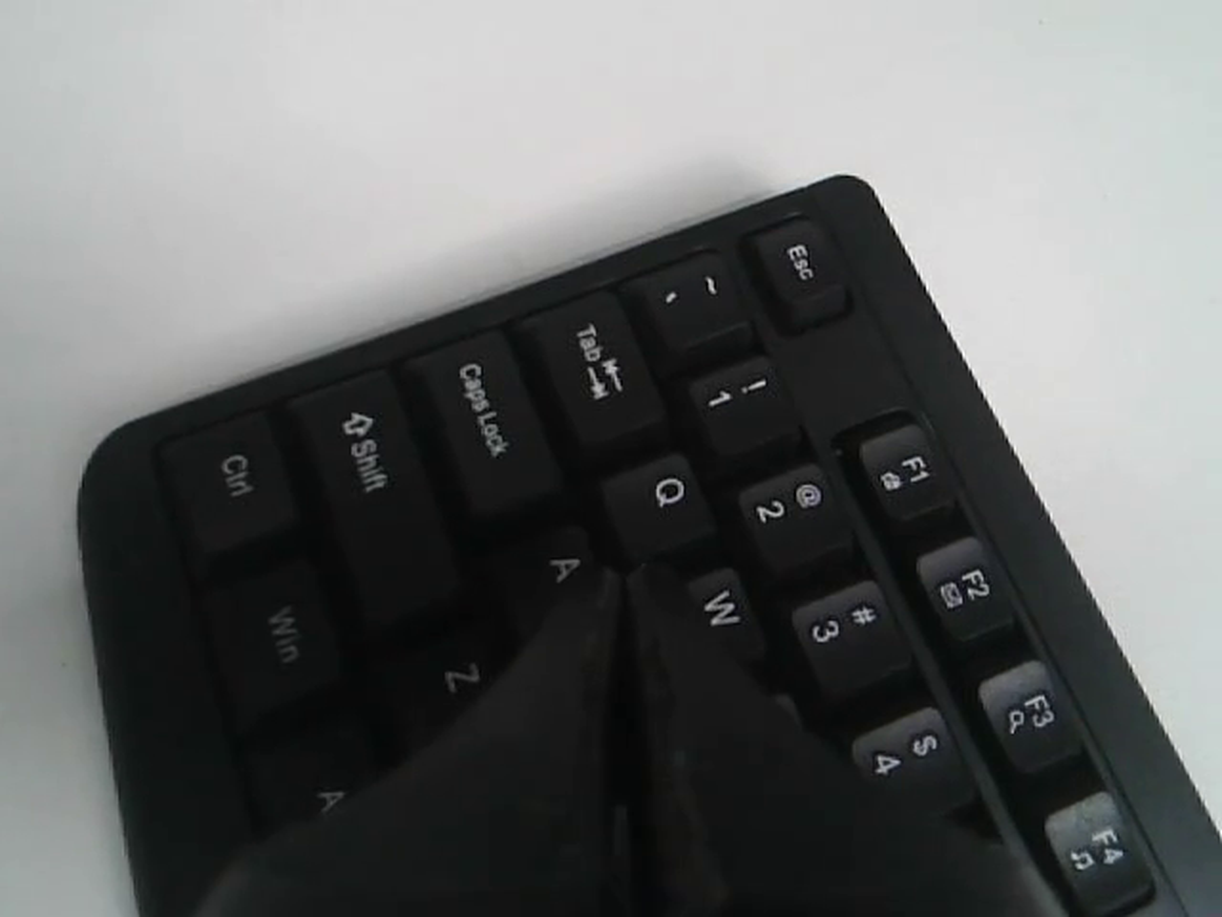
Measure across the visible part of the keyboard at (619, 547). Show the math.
Physical size ≈ 14.9 cm
Edges: (83, 547), (1062, 547)
Size in the image = 1062 − 83 = 979 px
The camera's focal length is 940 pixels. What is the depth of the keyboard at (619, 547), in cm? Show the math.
Depth = focal length × physical size ÷ size in the image = 940 × 14.9 ÷ 979 = 14.3 cm
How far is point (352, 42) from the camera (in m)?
0.19
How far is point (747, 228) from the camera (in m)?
0.16
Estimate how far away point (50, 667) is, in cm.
14.8
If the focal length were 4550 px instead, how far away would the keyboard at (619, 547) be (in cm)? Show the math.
Depth = focal length × physical size ÷ size in the image = 4550 × 14.9 ÷ 979 = 69.2 cm
